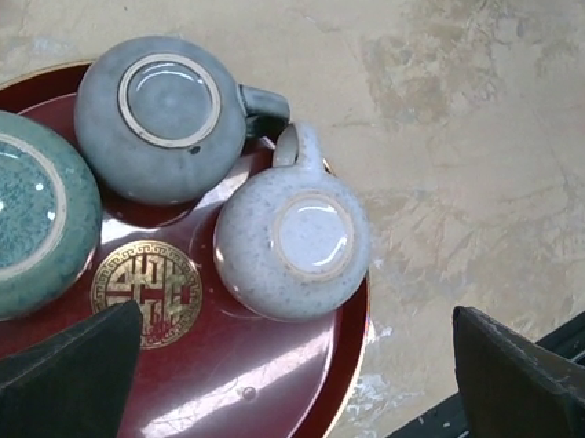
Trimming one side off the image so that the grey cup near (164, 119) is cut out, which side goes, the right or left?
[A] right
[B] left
[B]
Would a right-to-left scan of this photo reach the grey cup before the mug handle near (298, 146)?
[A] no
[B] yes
[A]
